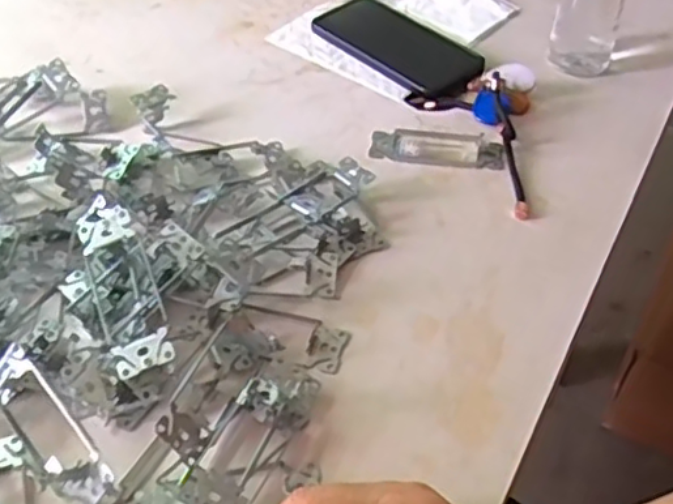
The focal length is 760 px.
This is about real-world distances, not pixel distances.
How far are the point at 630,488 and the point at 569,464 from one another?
0.329 feet

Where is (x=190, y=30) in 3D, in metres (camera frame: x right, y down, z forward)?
(-0.142, -0.215, 0.735)

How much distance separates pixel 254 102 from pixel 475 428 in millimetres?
339

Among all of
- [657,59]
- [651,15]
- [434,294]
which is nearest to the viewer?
[434,294]

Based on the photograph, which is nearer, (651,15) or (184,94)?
(184,94)

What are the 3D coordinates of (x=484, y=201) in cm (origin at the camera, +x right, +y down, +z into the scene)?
(11.3, -3.9, 57.7)

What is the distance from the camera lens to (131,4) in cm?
76.5

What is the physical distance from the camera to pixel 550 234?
0.556m

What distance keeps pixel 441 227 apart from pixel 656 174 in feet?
5.093

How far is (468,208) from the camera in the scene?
1.880 ft

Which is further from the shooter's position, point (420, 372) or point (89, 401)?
point (420, 372)

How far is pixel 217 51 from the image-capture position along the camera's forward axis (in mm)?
711

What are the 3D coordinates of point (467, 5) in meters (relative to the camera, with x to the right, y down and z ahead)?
(0.131, -0.248, 0.757)

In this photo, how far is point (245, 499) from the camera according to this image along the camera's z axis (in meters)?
0.394

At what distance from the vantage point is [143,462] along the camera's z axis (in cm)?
39.4

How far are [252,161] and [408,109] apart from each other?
0.150 meters

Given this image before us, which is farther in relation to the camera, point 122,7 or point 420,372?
point 122,7

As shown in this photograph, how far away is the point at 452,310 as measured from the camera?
0.503 meters

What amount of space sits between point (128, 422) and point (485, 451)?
8.17 inches

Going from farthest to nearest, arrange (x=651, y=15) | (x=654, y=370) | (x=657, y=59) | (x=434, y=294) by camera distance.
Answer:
(x=654, y=370) → (x=651, y=15) → (x=657, y=59) → (x=434, y=294)

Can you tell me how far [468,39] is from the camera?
0.728m

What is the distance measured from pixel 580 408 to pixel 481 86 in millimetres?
804

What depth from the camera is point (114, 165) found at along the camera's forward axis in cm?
56.1
